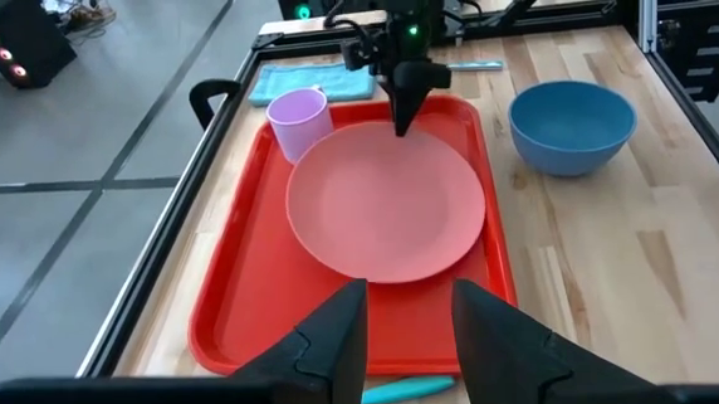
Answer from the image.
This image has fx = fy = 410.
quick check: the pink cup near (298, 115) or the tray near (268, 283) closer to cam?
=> The tray
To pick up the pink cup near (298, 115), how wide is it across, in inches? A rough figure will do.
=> 3in
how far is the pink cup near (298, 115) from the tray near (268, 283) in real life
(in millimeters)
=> 276mm
